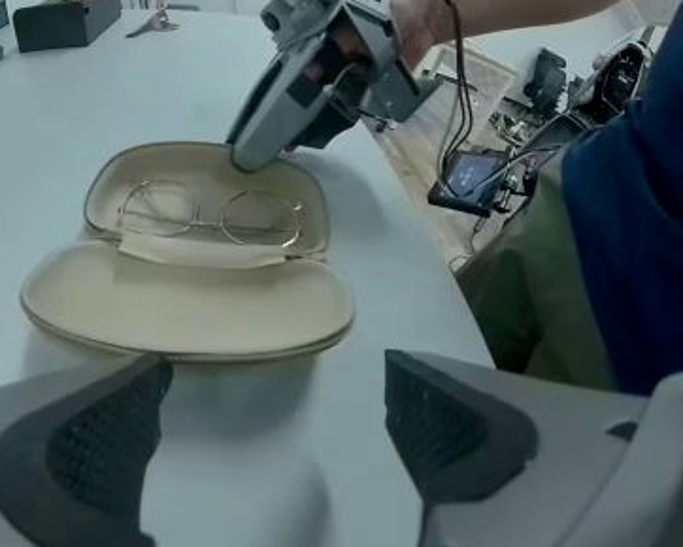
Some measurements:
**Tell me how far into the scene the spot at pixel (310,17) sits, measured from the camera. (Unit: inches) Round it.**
approximately 5 in

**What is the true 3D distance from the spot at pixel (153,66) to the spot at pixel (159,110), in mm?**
approximately 138 mm

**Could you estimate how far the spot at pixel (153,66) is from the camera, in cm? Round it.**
approximately 28 cm

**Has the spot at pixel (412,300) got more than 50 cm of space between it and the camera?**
no

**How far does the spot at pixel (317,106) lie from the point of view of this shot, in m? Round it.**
approximately 0.16 m

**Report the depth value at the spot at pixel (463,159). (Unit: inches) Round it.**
approximately 16 in

